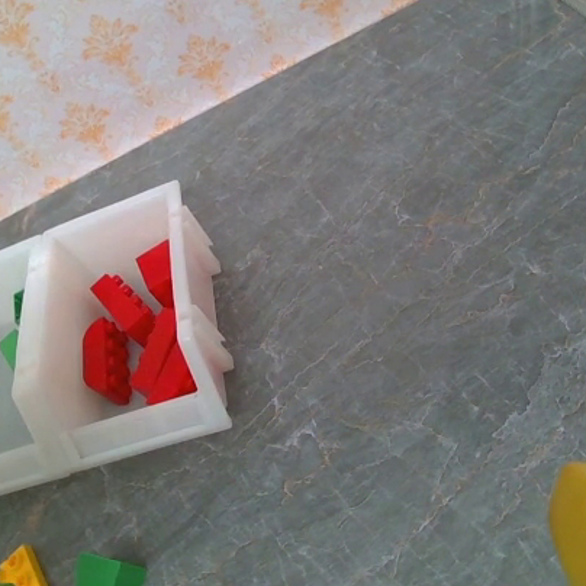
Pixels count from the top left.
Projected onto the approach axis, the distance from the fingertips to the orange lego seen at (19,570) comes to 18.3 centimeters.
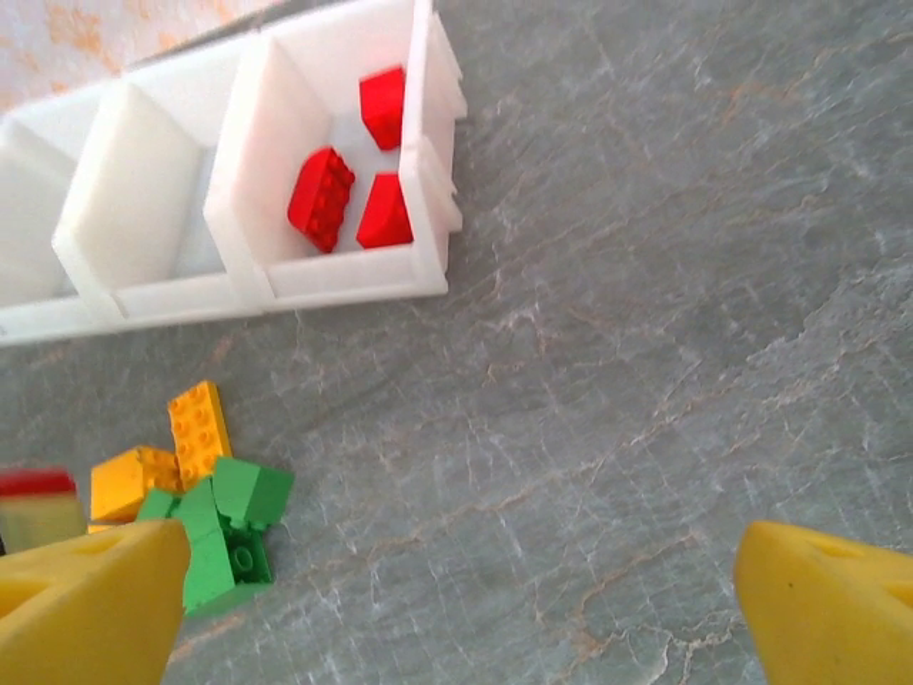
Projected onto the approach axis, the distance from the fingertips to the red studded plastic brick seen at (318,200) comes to 28.6 centimeters.
